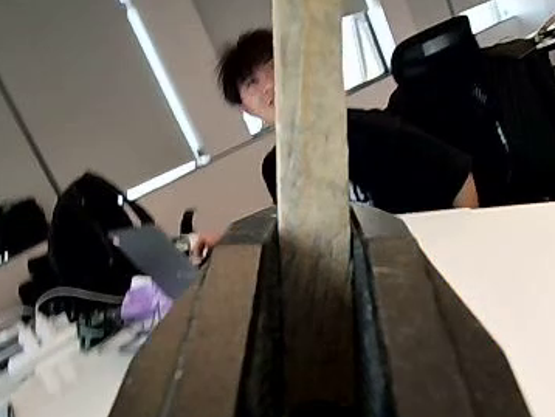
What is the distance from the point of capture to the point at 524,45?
3.749 ft

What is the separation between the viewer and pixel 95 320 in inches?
44.09

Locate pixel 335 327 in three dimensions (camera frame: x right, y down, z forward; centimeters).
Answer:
(1.0, 1.9, 7.7)

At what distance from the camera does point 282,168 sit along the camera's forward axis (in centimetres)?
8.2

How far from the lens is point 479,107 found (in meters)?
1.235

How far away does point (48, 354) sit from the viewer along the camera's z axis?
1189mm

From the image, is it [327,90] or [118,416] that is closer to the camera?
[118,416]

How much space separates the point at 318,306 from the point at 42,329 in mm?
1299

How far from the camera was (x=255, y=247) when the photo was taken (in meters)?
0.075

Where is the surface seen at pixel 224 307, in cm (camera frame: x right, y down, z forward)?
(-0.7, 1.3, 6.4)

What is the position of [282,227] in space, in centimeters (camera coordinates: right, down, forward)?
(0.1, 0.3, 7.7)

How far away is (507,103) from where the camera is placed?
1166 mm

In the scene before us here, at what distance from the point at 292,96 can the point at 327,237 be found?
0.024m

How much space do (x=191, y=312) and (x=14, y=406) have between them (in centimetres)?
109.5

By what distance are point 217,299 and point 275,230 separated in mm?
18

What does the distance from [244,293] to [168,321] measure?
11 millimetres

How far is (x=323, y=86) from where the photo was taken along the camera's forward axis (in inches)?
3.05

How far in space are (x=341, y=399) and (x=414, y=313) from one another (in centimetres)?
2.5

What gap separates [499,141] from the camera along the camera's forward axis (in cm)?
120.0
